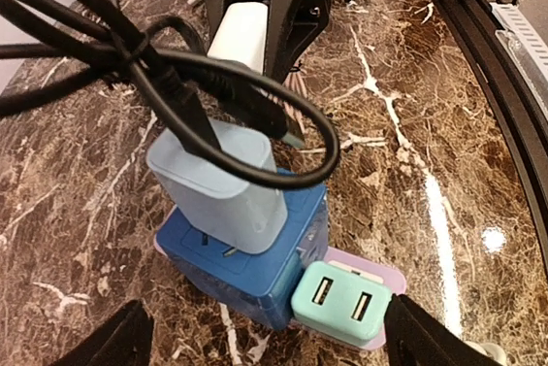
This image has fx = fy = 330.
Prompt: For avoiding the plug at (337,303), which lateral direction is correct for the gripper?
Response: left

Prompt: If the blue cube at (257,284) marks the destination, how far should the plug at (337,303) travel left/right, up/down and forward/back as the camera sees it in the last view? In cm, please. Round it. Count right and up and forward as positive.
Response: (-3, +1, -1)

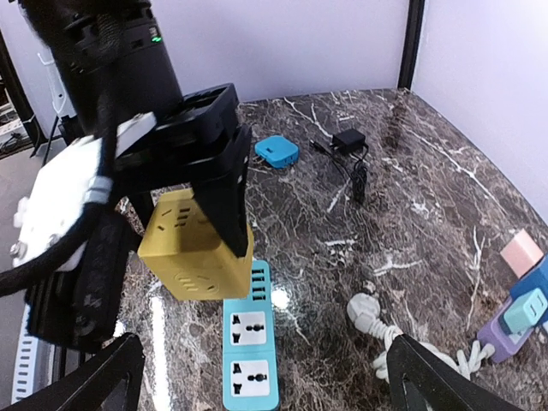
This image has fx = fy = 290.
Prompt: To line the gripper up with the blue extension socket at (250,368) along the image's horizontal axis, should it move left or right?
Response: left

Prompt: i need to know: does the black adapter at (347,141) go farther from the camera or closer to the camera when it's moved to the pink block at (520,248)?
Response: closer

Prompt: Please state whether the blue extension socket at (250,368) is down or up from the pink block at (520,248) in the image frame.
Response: down

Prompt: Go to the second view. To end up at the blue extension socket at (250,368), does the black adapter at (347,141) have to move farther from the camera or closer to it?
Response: closer

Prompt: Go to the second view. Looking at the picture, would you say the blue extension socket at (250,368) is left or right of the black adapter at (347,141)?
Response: left

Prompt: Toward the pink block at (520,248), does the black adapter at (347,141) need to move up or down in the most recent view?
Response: down

